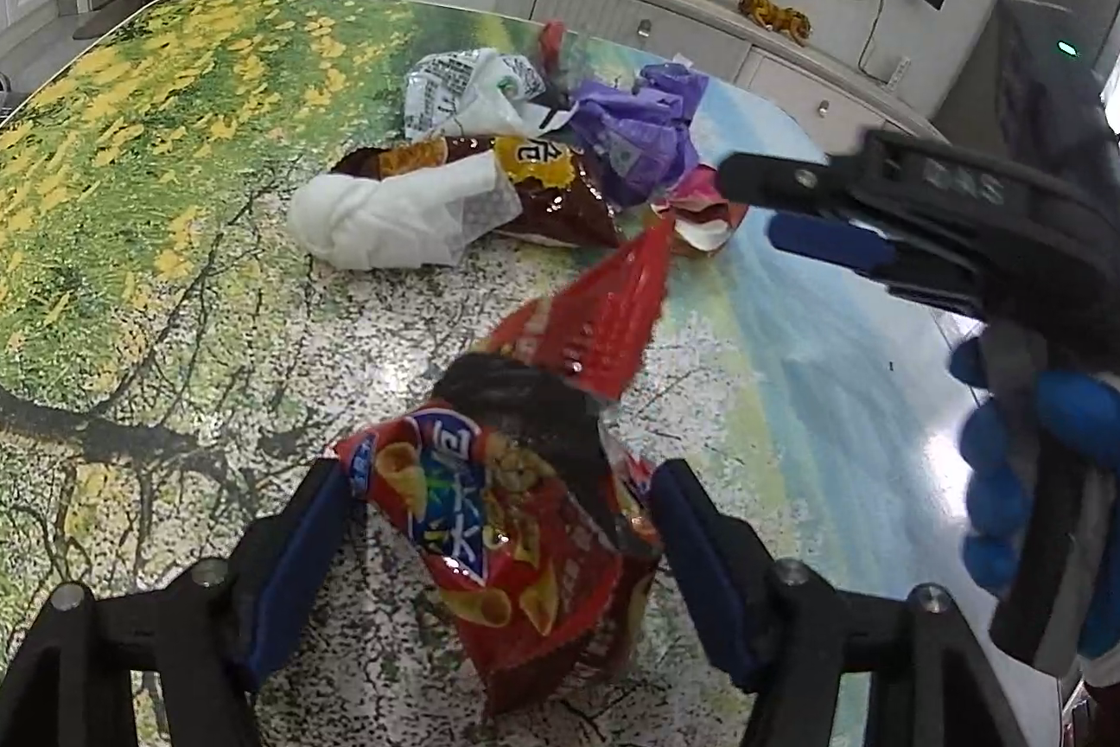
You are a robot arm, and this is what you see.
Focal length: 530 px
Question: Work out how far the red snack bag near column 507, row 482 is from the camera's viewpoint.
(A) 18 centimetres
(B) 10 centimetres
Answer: (B)

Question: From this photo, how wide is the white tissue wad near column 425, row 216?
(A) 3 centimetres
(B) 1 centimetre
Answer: (A)

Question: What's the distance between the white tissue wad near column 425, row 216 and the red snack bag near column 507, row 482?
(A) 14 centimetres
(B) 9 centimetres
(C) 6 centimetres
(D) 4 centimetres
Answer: (B)

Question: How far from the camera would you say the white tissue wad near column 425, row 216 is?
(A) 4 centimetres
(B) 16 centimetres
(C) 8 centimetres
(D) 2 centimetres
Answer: (B)

